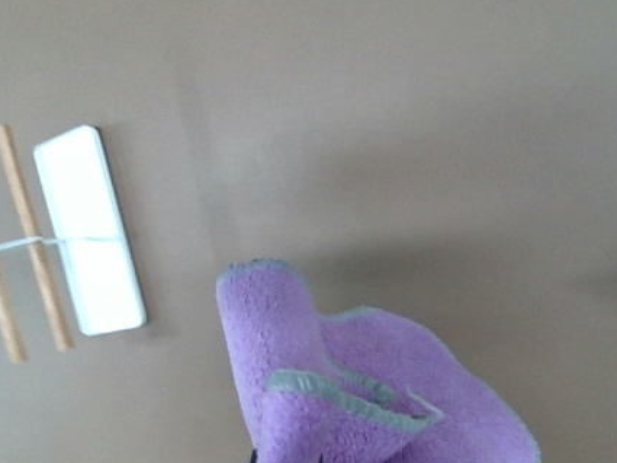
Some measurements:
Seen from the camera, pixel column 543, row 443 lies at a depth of 46.4 cm.
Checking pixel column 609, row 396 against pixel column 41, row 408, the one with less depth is pixel column 609, row 396.
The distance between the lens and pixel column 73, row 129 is 66.1 cm.
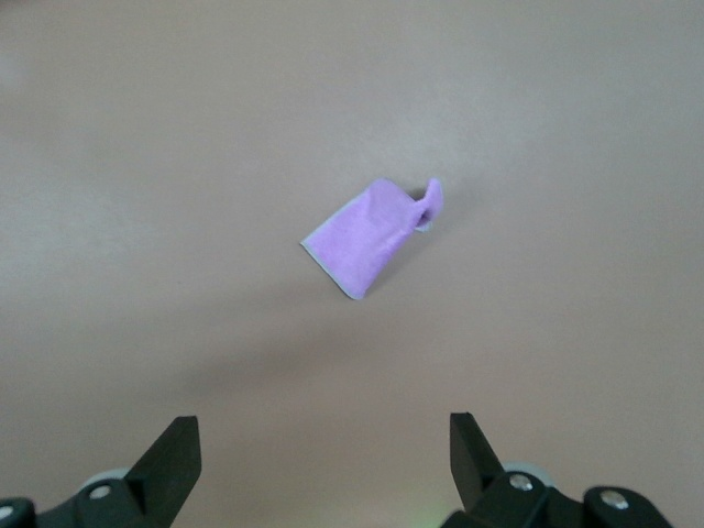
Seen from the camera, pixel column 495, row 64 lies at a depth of 59.6 cm.
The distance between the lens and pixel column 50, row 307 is 65.2 cm.
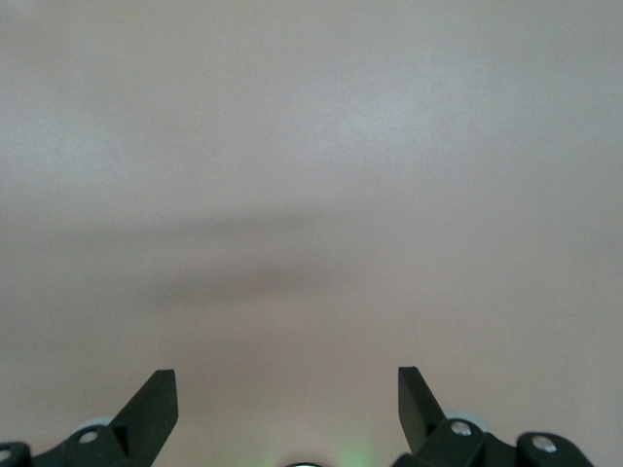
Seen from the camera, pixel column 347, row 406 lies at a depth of 68.8 cm.
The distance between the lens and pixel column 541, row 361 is 66.3 cm.
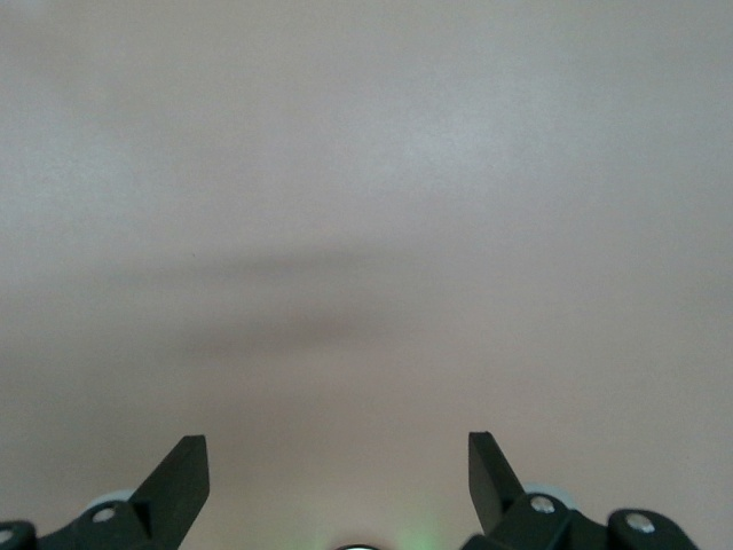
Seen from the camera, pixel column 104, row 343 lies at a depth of 65.6 cm.
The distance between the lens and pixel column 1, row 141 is 60.1 cm.
